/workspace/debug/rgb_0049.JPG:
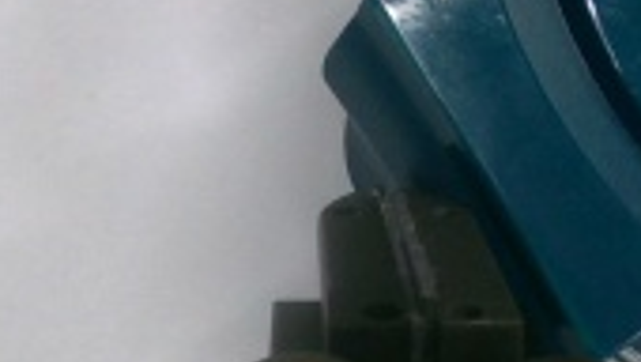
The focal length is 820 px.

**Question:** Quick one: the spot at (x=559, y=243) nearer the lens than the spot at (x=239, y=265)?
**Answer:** Yes

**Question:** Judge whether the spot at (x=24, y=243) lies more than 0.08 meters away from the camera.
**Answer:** Yes

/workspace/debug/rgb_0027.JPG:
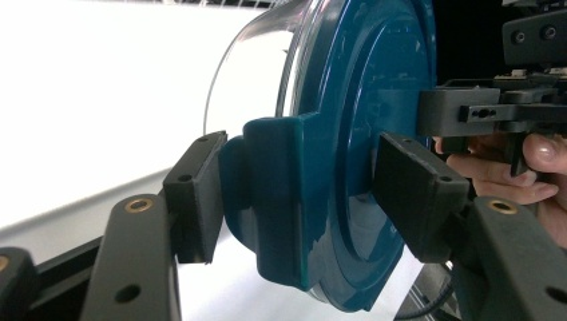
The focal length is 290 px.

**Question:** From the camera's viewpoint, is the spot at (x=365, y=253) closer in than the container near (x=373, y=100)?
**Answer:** No

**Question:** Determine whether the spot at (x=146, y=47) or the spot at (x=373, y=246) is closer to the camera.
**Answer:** The spot at (x=373, y=246)

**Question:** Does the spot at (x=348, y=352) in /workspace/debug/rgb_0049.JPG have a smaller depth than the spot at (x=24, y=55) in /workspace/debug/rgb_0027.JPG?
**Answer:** Yes

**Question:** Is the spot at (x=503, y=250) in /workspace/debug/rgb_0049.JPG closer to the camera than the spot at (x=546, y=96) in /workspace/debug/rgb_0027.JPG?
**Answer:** Yes

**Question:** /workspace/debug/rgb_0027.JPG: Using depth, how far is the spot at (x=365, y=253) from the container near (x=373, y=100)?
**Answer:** Approx. 0.068 meters

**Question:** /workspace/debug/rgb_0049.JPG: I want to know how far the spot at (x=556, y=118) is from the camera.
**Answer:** Approx. 0.091 meters

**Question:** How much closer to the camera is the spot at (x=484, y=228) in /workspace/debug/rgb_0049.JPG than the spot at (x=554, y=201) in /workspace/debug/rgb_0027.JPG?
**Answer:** 0.126 meters

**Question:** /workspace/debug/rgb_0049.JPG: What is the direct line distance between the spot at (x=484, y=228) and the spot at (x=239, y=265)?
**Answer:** Approx. 0.068 meters

